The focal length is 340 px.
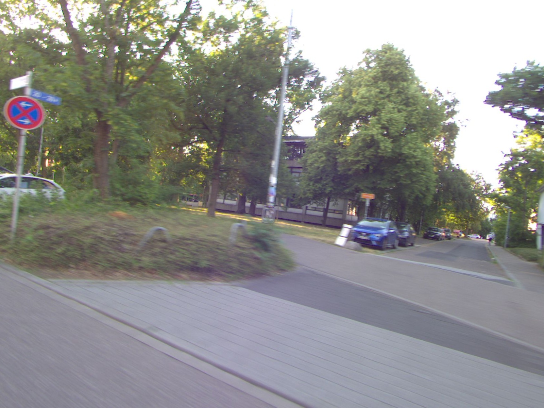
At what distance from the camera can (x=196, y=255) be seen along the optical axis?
634 centimetres

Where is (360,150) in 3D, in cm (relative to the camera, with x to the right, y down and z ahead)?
(683, -396, 2589)

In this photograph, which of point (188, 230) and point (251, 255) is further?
point (188, 230)

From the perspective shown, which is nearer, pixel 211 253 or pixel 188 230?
pixel 211 253

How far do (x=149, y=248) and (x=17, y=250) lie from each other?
7.53 ft

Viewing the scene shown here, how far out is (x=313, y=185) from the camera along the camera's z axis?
29996 mm

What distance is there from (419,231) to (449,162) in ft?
69.0

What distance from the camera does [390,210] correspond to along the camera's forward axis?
149 ft

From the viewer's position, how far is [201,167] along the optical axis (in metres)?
20.1

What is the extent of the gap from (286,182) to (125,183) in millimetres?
9034

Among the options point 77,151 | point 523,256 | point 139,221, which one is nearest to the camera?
point 139,221

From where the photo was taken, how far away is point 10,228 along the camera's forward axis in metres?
7.07

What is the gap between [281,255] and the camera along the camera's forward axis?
7.64 metres

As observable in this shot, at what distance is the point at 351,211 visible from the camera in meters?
47.3

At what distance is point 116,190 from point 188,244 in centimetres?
573

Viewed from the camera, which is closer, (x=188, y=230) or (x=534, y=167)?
(x=188, y=230)

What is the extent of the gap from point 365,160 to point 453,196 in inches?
634

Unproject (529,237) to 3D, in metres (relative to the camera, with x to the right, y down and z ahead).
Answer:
(28.39, 3.56, 36.18)

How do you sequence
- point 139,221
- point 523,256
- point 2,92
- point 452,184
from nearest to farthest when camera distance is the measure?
point 139,221
point 2,92
point 523,256
point 452,184

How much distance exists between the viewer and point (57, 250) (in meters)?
5.97

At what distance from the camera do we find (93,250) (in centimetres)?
598

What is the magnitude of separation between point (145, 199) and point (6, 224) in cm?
477

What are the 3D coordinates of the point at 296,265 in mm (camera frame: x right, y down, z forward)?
(621, 1449, 8209)
